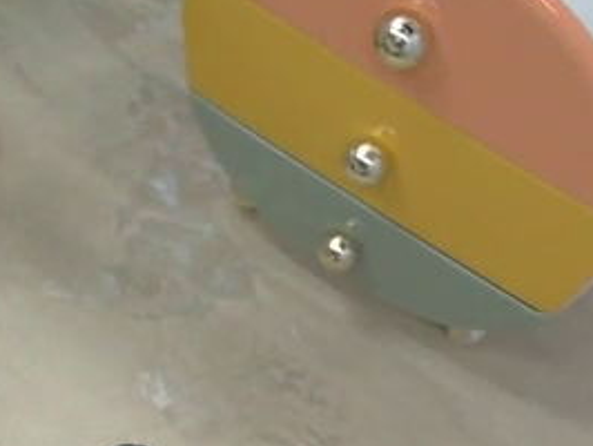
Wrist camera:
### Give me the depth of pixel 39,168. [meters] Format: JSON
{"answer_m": 0.550}

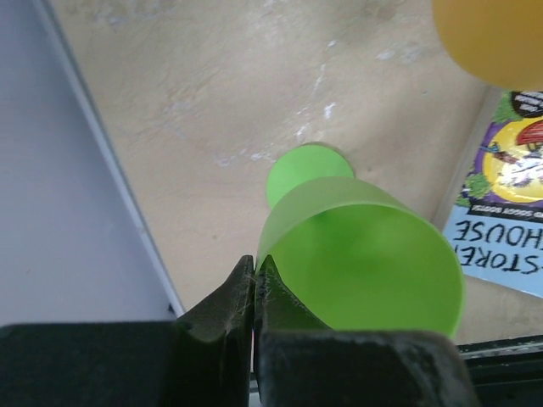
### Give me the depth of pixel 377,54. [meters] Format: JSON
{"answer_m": 0.255}

